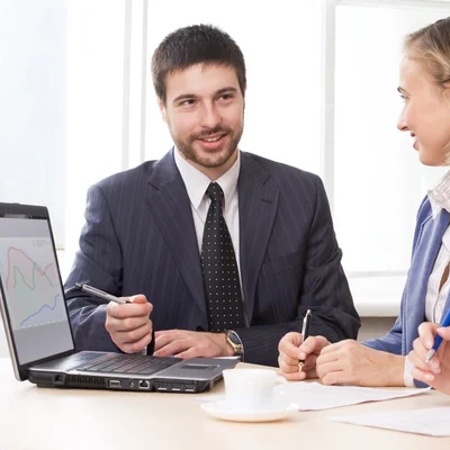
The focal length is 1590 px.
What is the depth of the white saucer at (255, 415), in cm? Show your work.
Opposite edges: (200, 408), (295, 414)
Actual size ≈ 11.0 cm
Size in the image = √((295 − 200)² + (414 − 408)²) = 95 px
Depth = focal length × actual size ÷ size in the image = 1590 × 11.0 ÷ 95 = 184.1 cm
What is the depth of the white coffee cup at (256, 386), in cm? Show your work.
Opposite edges: (223, 380), (283, 380)
Actual size ≈ 7.0 cm
Size in the image = 283 − 223 = 60 px
Depth = focal length × actual size ÷ size in the image = 1590 × 7.0 ÷ 60 = 185.5 cm
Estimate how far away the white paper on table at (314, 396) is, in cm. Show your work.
Opposite edges: (206, 396), (410, 396)
Actual size ≈ 25.5 cm
Size in the image = 410 − 206 = 204 px
Depth = focal length × actual size ÷ size in the image = 1590 × 25.5 ÷ 204 = 198.8 cm
